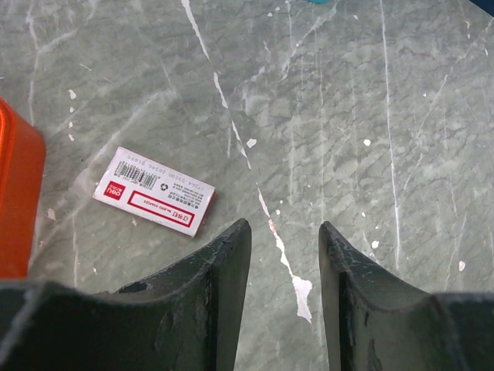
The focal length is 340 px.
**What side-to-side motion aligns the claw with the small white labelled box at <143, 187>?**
Left 10 centimeters

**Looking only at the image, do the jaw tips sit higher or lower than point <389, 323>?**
Higher

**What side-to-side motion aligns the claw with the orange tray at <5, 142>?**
Left 14 centimeters

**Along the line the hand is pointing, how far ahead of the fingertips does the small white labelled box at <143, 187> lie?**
6 centimeters

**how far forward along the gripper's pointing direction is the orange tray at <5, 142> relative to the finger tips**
4 centimeters

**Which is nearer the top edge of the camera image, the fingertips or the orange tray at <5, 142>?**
The orange tray at <5, 142>

